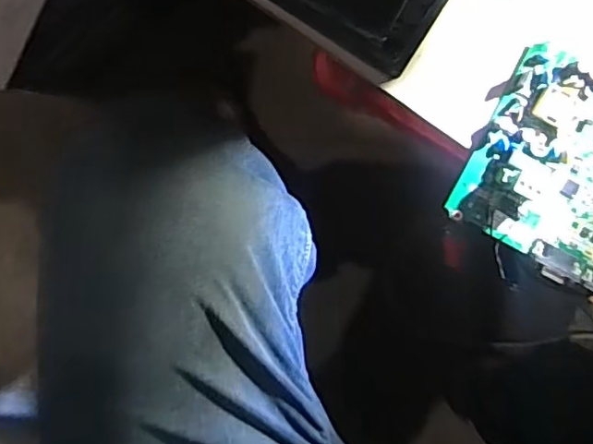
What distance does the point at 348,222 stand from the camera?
83.1 cm

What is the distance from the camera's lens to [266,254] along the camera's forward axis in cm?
35.6

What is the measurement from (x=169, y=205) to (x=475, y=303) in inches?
24.69

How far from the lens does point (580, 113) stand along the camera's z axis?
33.9 cm

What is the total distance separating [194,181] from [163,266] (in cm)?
4.2

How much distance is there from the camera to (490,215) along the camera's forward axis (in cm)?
35.6

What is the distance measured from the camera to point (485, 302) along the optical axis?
0.838m

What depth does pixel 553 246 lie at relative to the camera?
0.350 metres

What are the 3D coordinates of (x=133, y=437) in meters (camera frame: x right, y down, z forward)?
(-0.081, 0.107, 0.358)

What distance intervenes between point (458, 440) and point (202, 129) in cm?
55.2

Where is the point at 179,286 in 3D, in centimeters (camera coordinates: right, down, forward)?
(-5.4, 2.8, 31.7)

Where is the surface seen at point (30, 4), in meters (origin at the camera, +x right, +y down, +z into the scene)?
(-0.222, -0.188, 0.524)

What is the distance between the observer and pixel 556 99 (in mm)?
331

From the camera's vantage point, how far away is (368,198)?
81.7 centimetres

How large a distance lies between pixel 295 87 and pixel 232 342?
0.536 m

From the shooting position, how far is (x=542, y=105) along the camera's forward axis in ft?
1.095
